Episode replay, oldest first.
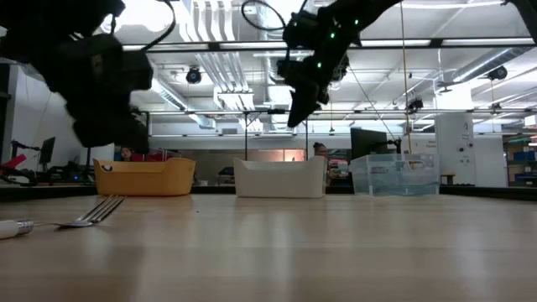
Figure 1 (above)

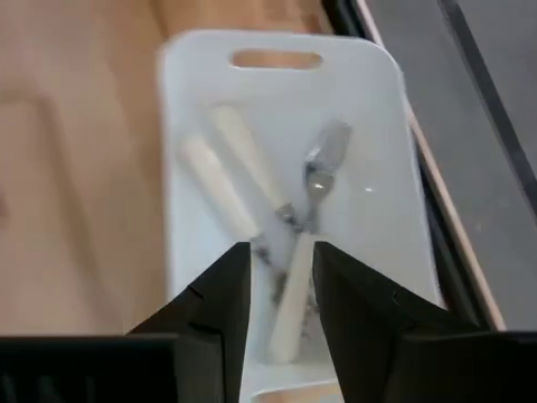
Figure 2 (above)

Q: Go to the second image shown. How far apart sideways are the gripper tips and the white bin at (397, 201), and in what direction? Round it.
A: right: 3 inches
